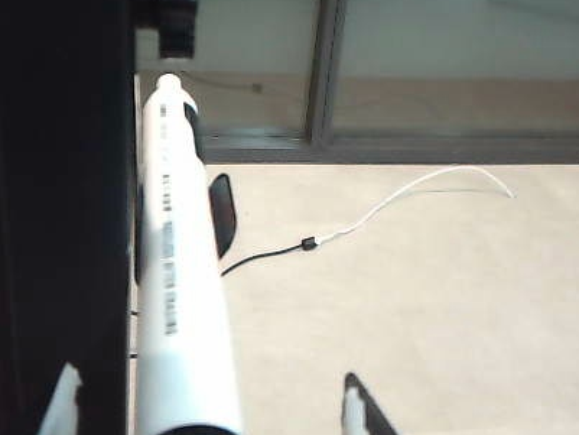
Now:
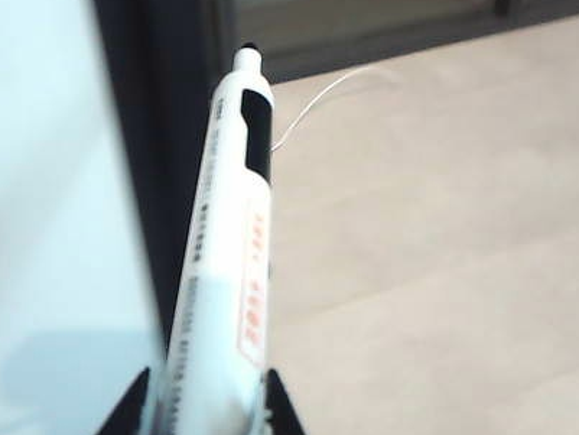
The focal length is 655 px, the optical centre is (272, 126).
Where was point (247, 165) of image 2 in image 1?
moved
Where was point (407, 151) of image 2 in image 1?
[503, 267]
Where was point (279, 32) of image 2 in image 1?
[379, 110]
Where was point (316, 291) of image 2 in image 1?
hidden
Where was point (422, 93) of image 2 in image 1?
[530, 208]
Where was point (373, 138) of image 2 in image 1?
[464, 244]
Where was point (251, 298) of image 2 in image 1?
moved
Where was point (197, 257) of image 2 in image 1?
moved
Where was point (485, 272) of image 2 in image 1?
out of view
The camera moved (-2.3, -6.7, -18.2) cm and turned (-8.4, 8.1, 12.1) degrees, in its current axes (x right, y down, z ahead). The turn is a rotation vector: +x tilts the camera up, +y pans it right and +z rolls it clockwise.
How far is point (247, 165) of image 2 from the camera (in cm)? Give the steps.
In image 1: it moved, so can't triangulate
Depth by eye ≈ 13.8 cm
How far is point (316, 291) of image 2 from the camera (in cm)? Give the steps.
In image 1: hidden, so can't triangulate
Depth by eye ≈ 145.4 cm
